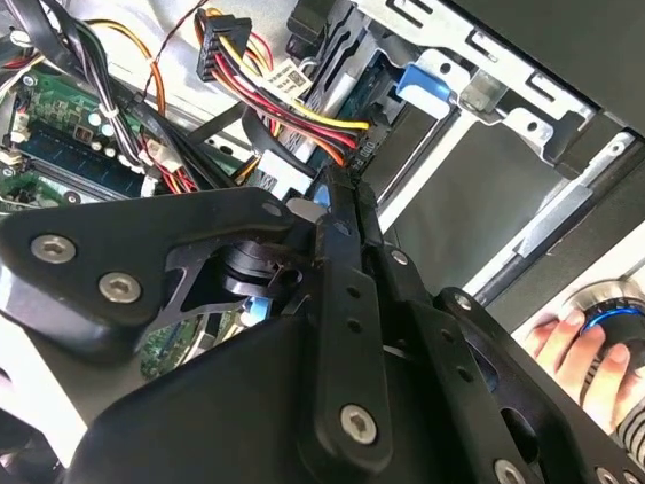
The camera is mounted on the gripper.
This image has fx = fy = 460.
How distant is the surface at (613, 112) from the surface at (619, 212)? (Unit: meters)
0.036
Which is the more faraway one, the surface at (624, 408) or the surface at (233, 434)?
surface at (624, 408)
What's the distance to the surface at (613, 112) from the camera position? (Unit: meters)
0.128
